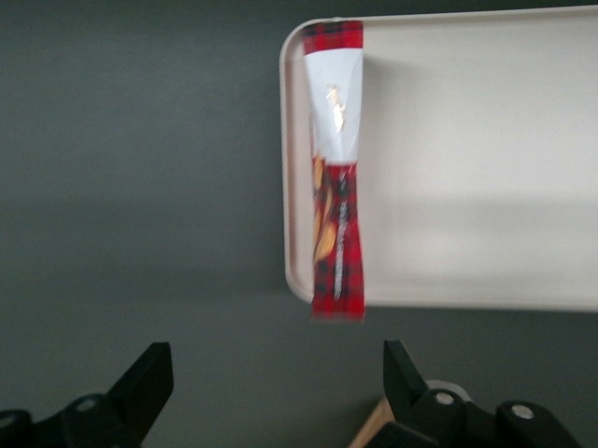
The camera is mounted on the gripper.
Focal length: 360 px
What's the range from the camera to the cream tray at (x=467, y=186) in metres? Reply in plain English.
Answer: The estimated depth of the cream tray at (x=467, y=186) from the camera is 0.339 metres.
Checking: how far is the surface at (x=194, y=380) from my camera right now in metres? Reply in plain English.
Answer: From where the picture was taken, the surface at (x=194, y=380) is about 0.426 metres away.
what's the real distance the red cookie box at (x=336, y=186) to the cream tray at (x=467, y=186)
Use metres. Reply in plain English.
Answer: From the red cookie box at (x=336, y=186) to the cream tray at (x=467, y=186) it is 0.160 metres.
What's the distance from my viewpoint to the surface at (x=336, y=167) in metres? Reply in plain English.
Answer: The estimated depth of the surface at (x=336, y=167) from the camera is 0.246 metres.
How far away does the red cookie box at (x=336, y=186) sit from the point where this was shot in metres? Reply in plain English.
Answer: The red cookie box at (x=336, y=186) is at a depth of 0.249 metres.
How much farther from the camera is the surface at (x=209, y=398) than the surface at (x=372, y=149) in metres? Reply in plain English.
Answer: The depth gap between the surface at (x=372, y=149) and the farther surface at (x=209, y=398) is 0.089 metres.
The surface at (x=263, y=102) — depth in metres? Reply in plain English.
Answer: In camera coordinates, the surface at (x=263, y=102) has a depth of 0.343 metres.
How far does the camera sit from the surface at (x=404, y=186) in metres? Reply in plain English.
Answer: The camera sees the surface at (x=404, y=186) at a depth of 0.346 metres.
